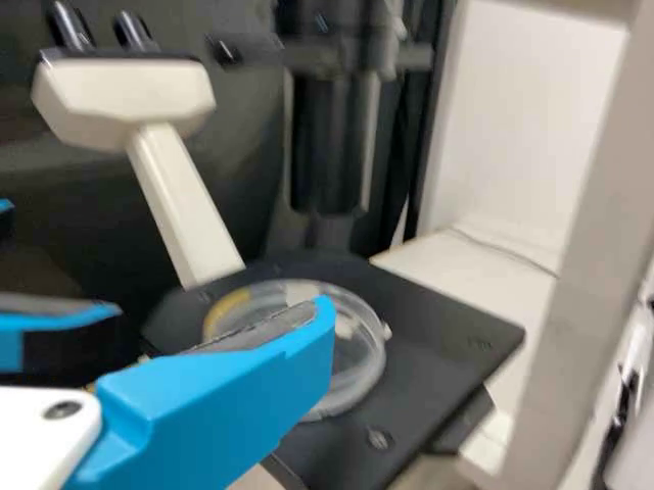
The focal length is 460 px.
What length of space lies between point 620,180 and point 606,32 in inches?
32.15

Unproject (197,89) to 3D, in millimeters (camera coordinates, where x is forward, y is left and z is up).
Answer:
(385, 108, 129)

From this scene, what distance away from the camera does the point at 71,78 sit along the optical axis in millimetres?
320

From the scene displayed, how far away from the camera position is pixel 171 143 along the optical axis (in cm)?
36.4

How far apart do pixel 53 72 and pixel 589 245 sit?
335mm

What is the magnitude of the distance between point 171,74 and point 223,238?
0.456 feet

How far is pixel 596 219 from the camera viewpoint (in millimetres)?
156

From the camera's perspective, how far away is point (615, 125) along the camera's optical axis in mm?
143

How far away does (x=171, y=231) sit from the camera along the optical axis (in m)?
0.344

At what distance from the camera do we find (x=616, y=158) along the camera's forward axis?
146mm

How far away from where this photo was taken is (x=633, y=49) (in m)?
0.134

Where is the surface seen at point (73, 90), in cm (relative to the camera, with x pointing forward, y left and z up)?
(32.1, 17.6, 10.7)

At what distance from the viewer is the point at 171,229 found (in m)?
0.343

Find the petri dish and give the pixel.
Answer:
(355,386)

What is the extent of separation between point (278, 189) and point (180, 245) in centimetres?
59.1
